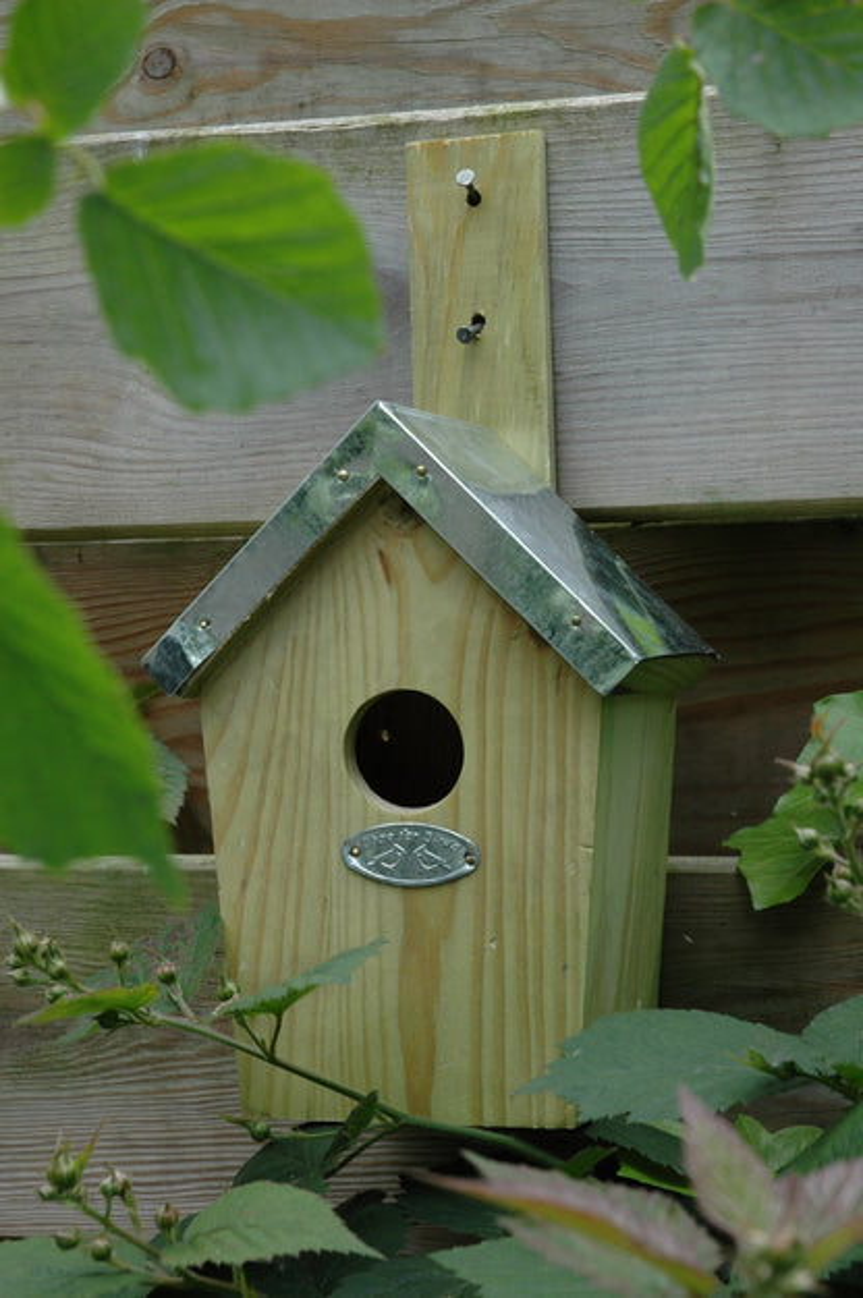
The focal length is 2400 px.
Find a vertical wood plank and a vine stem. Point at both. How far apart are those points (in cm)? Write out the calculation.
Vertical wood plank: pixel (482, 285), depth: about 73.2 cm
Vine stem: pixel (357, 1097), depth: about 64.5 cm
Offset across the image: about 23.4 cm
Depth offset = 73.2 - 64.5 = 8.7 cm
Straight-line distance = sqrt(offset across the image^2 + depth offset^2) = sqrt(23.4^2 + 8.7^2) = 25.0 cm
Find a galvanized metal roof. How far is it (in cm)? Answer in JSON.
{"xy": [476, 531], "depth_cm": 65.2}
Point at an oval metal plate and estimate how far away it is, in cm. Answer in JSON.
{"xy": [409, 855], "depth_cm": 67.5}
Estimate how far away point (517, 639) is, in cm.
66.2
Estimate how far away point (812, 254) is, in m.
0.707
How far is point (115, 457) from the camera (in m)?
0.775
